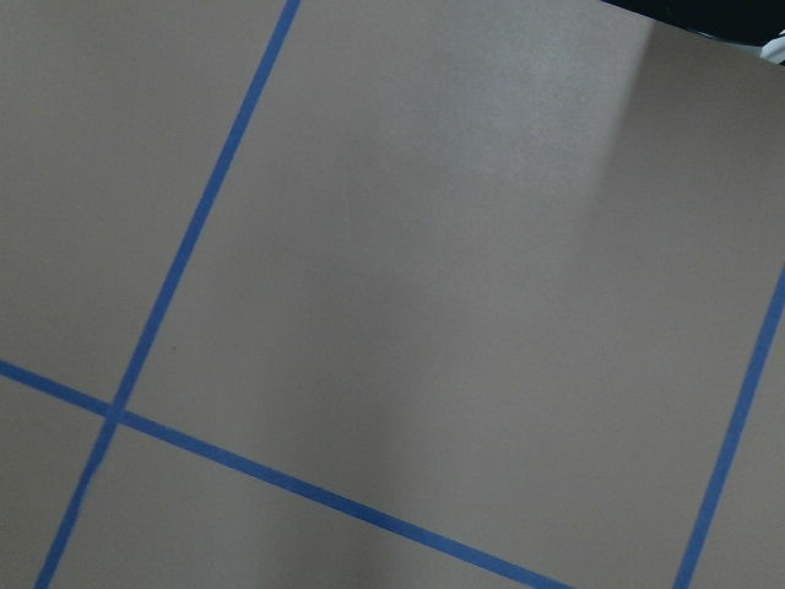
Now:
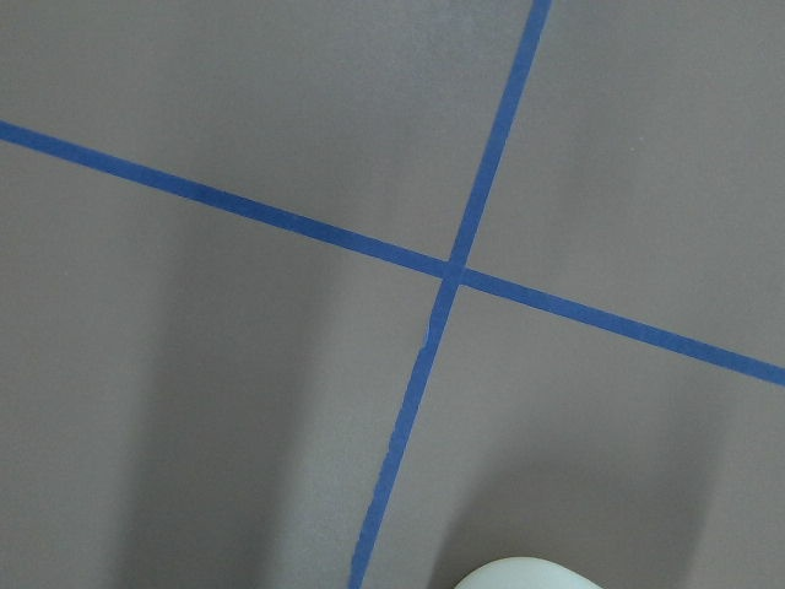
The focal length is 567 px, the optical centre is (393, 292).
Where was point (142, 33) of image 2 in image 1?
[418, 414]
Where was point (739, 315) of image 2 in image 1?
out of view
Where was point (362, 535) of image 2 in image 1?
out of view
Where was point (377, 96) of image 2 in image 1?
[606, 476]
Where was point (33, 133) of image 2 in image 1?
[323, 490]
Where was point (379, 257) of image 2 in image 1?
out of view
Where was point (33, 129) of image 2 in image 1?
[323, 486]
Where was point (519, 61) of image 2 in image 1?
[724, 454]
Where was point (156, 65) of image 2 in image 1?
[427, 441]
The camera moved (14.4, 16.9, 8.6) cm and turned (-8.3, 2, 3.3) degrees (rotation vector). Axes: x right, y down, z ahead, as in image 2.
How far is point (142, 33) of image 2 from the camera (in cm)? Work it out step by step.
Match in image 1: (418, 414)
Lens distortion: small
Corrected for the turn = (418, 414) rotated by (8.3, -2, -3.3) degrees = (402, 329)
Shift in y = 329 − 33 = 296 px
Pixels from centre = 329 − 292 = 37 px
Depth = (focal length × move down − pixels from centre × move ahead) / shift = (567 × 16.9 − 37 × 8.6) / 296 = (9582.3 − 318.2) / 296 = 9264.1 / 296 = 31.3 cm
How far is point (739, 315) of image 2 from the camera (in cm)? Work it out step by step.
Match in image 1: out of view, so can't triangulate
Depth by eye ≈ 32.8 cm
